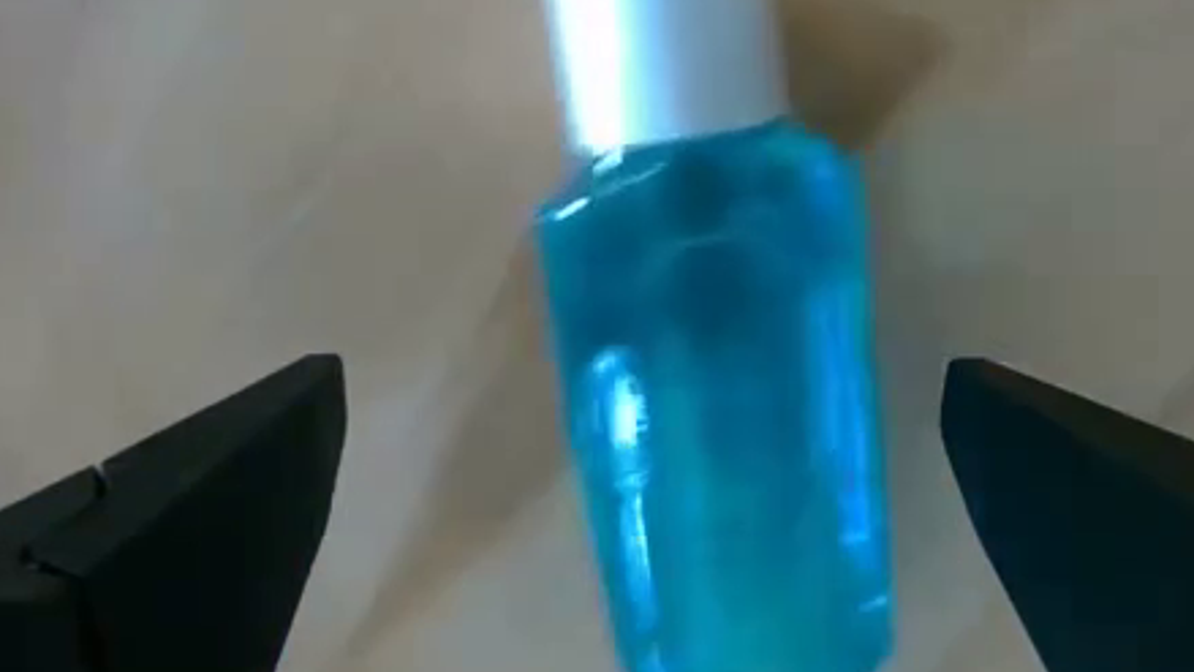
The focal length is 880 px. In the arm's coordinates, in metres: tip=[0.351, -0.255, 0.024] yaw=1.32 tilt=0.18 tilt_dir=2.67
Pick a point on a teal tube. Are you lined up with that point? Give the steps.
Teal tube: pixel (708, 341)
Going straight down, the gripper lands at: (636, 404)
Gap right in the image ≈ 0.006 m
Gap up in the image ≈ 0.012 m
Image right, in the arm's axes = (cos(yaw), sin(yaw)) = (cos(1.32), sin(1.32)) = (0.248, 0.969)
Image up, in the arm's axes = (-sin(yaw), cos(yaw)) = (-0.969, 0.248)
Move = gap right × image right + gap up × image up = 0.006 × (0.248, 0.969) + 0.012 × (-0.969, 0.248) = (-0.010, 0.009) m
Goal = tip + move = (0.351, -0.255) + (-0.010, 0.009) = (0.341, -0.246) m
Distance to move = √((-0.010)² + 0.009²) = 0.013 m
Lined up (within 0.02 m)? 0.013 < 0.02, so yes
